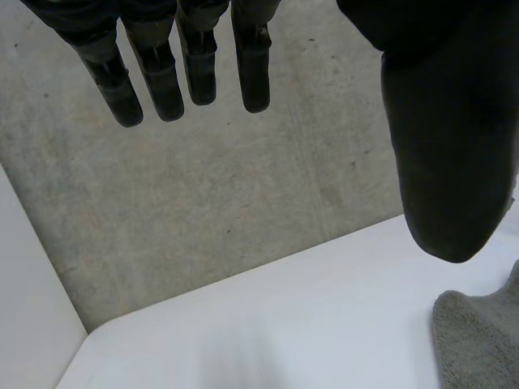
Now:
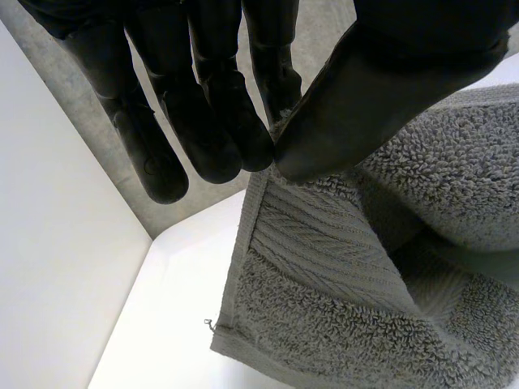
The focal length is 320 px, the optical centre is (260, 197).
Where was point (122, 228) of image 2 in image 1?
[54, 326]
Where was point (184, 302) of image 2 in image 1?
out of view
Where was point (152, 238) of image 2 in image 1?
[87, 332]
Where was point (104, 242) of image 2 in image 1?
[25, 350]
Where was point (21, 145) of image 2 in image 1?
out of view
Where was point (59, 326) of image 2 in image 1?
out of view
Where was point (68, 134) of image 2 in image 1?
[17, 224]
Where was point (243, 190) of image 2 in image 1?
[189, 293]
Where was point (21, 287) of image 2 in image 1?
out of view
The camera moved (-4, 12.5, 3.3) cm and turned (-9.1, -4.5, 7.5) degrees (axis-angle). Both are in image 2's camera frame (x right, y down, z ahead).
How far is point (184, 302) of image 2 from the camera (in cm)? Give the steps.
In image 1: out of view, so can't triangulate
Estimated depth ≈ 40.6 cm
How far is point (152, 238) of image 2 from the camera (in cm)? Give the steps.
In image 1: (87, 332)
Lens distortion: small
With the camera's turn undone = (87, 332) rotated by (9.1, 4.5, -7.5) degrees = (141, 290)
Parallax in y = 290 − 238 = 52 px
Pixels from centre = 290 − 197 = 93 px
Depth = (focal length × move down − pixels from centre × move ahead) ÷ parallax = (320 × 12.5 − 93 × 3.3) ÷ 52 = (4000 − 306.9) ÷ 52 = 3693.1 ÷ 52 = 71.0 cm
